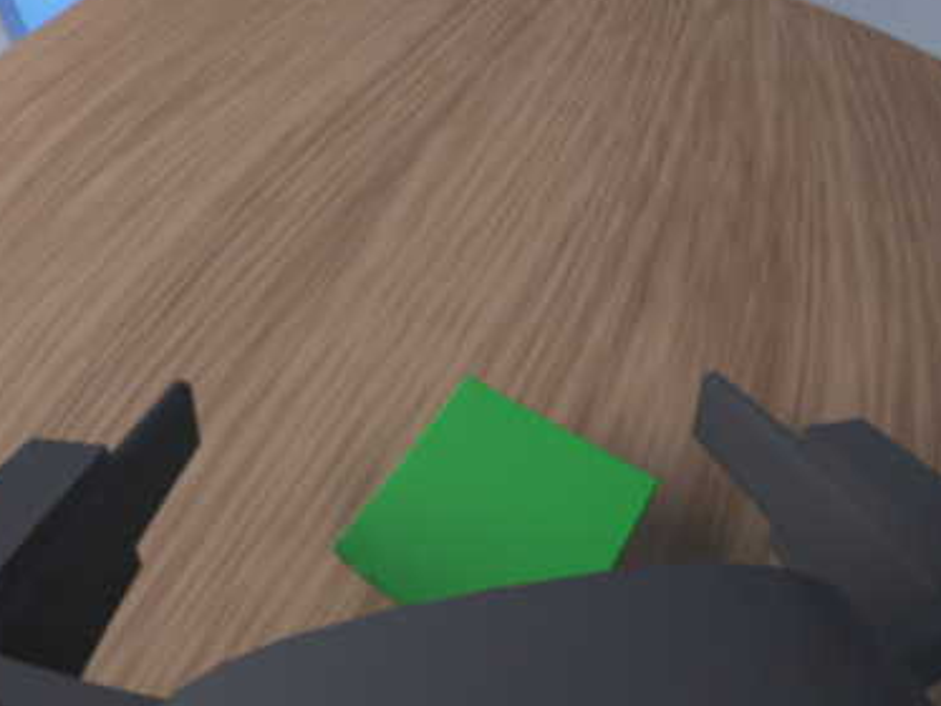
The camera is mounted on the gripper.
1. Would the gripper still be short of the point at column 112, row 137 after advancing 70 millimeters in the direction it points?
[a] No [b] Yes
b
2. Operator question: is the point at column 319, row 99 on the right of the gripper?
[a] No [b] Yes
a
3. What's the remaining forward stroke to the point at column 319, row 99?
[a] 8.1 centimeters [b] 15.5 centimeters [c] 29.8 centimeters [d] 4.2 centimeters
b
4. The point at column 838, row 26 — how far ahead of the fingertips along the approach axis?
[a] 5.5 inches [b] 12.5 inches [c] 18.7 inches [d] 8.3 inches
d
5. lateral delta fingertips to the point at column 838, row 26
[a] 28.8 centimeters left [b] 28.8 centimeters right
b
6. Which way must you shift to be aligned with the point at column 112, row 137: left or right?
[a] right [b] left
b
